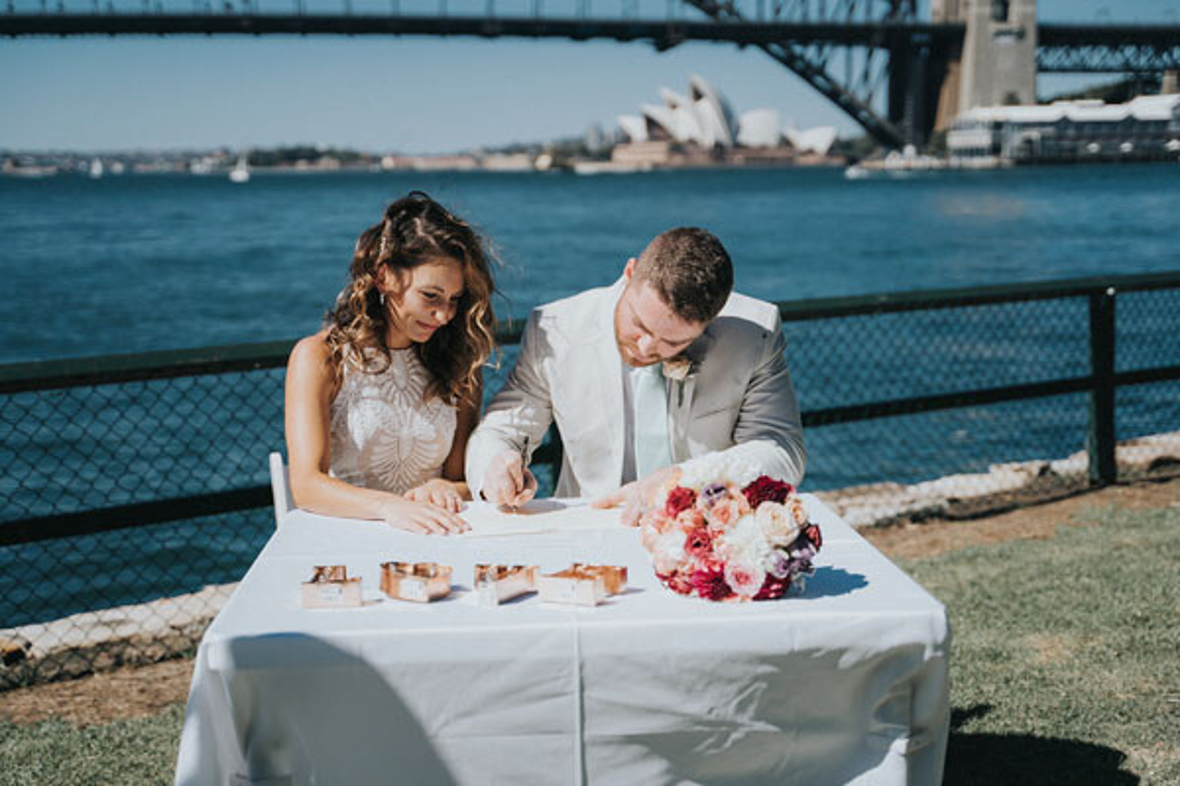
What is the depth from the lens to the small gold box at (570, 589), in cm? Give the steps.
Edge pixels: (537, 586), (604, 593)
Actual span across the view: about 9.9 cm
Span in pixels = sqrt((604 - 537)^2 + (593 - 586)^2) = 67 px
Focal length: about 1200 px
Depth = focal length * actual span / span in pixels = 1200 * 9.9 / 67 = 177.3 cm
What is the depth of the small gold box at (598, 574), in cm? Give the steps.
Edge pixels: (572, 569), (627, 574)
Actual span across the view: about 8.3 cm
Span in pixels = sqrt((627 - 572)^2 + (574 - 569)^2) = 55 px
Depth = focal length * actual span / span in pixels = 1200 * 8.3 / 55 = 181.1 cm
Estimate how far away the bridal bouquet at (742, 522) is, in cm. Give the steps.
Edge pixels: (640, 533), (821, 533)
Actual span across the view: about 27.1 cm
Span in pixels = 821 - 640 = 181 px
Depth = focal length * actual span / span in pixels = 1200 * 27.1 / 181 = 179.7 cm
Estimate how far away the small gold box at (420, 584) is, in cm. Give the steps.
Edge pixels: (379, 581), (451, 583)
Actual span across the view: about 10.7 cm
Span in pixels = sqrt((451 - 379)^2 + (583 - 581)^2) = 72 px
Depth = focal length * actual span / span in pixels = 1200 * 10.7 / 72 = 178.3 cm
